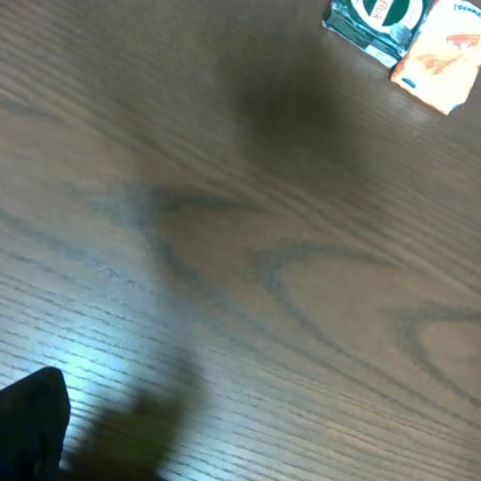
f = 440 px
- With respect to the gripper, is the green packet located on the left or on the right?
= right
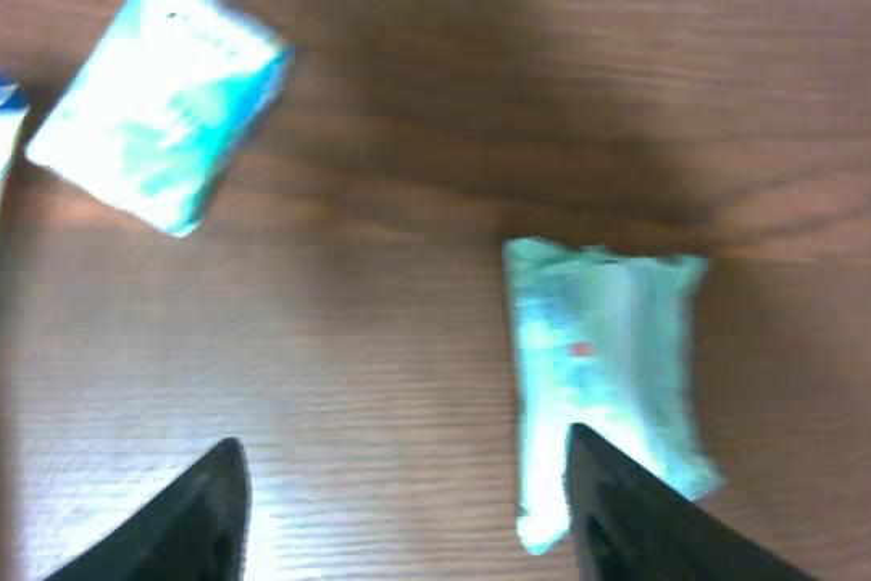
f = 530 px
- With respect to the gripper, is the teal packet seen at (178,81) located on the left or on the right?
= left
